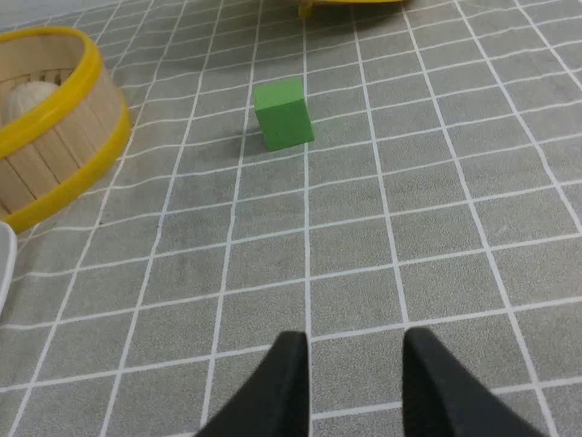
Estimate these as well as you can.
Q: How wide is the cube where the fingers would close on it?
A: Around 3.5 centimeters
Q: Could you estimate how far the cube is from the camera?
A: Around 38.4 centimeters
